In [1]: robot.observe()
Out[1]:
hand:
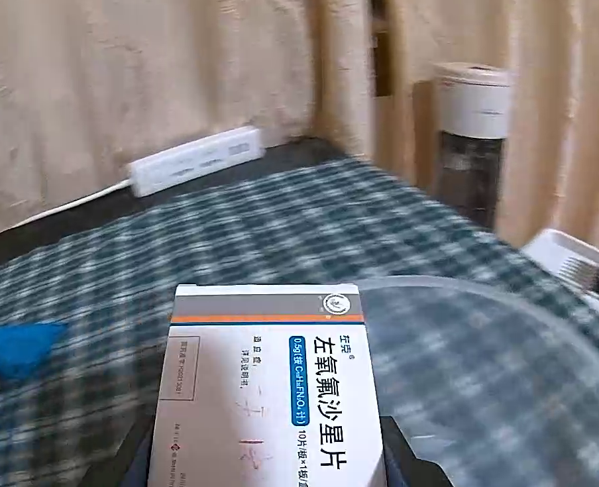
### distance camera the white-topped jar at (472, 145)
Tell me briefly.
It's 55.7 centimetres away.

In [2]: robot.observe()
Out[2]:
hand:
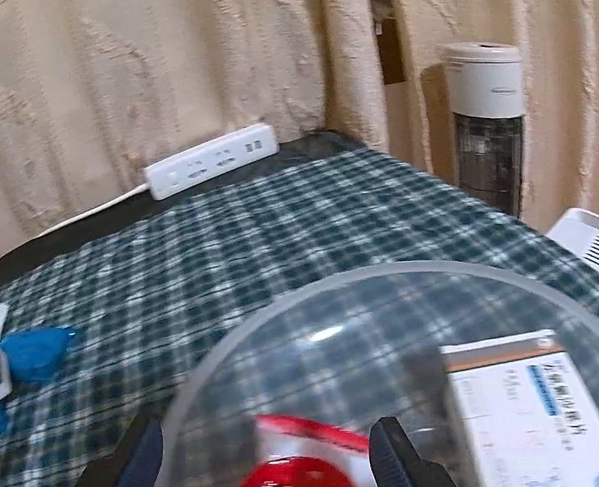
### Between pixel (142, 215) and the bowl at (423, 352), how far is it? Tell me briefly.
approx 39.5 centimetres

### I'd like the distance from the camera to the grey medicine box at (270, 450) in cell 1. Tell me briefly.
Looks like 9.4 centimetres.

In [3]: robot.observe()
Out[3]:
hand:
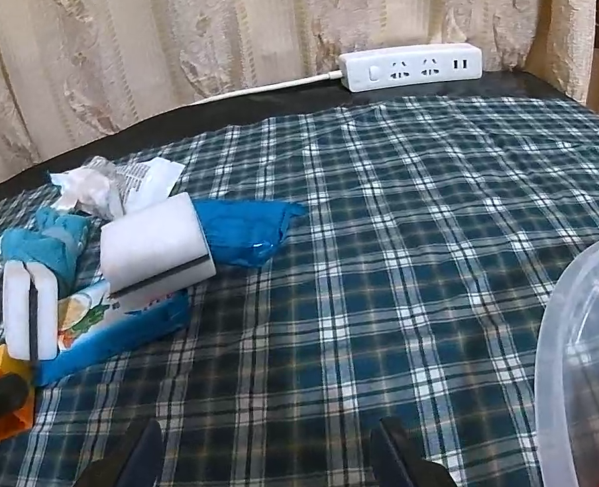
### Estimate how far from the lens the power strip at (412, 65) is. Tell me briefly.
The depth is 45.0 centimetres.

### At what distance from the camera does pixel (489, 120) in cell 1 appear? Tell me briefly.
I'd say 51.8 centimetres.

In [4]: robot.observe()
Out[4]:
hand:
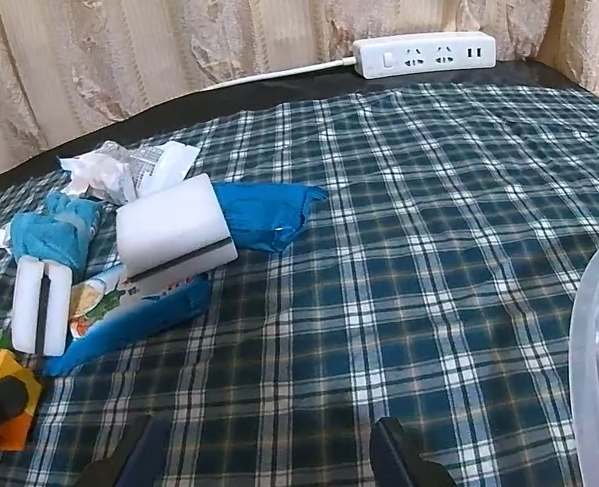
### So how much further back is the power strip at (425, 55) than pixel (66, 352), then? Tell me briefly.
26.3 centimetres behind.

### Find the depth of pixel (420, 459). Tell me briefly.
Around 8.1 centimetres.

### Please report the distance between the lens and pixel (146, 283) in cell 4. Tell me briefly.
The camera is 18.2 centimetres from pixel (146, 283) in cell 4.

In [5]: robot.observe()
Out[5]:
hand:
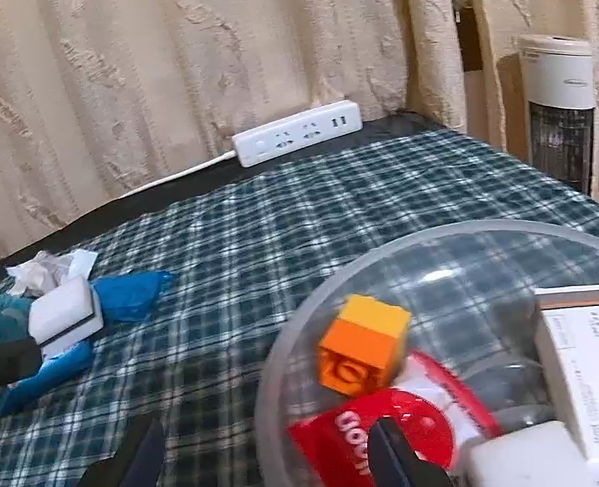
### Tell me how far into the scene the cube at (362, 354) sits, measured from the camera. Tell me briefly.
Maybe 17.1 centimetres.

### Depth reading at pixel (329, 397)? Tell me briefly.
19.3 centimetres or so.

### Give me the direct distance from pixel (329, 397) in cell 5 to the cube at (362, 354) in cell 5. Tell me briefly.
It comes to 3.8 centimetres.

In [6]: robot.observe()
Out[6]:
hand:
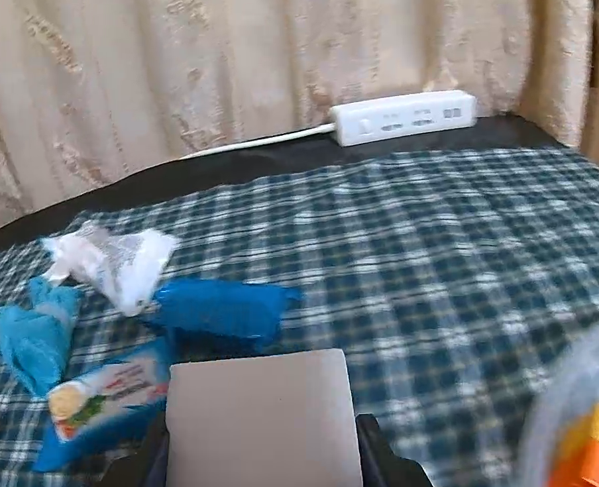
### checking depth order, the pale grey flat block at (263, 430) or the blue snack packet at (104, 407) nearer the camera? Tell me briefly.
the pale grey flat block

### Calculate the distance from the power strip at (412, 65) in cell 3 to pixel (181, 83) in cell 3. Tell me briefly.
Straight line: 28.3 centimetres.

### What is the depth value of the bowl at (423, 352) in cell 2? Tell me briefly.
The bowl at (423, 352) in cell 2 sits about 21.1 centimetres away.

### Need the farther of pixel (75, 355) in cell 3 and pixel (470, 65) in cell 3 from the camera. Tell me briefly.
pixel (470, 65) in cell 3

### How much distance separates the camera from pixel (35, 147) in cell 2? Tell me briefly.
45.9 centimetres from the camera.

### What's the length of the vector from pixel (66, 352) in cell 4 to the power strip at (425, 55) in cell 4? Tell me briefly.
Looks like 47.1 centimetres.

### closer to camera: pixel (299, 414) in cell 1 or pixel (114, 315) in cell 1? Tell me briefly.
It looks like pixel (299, 414) in cell 1 is nearer.

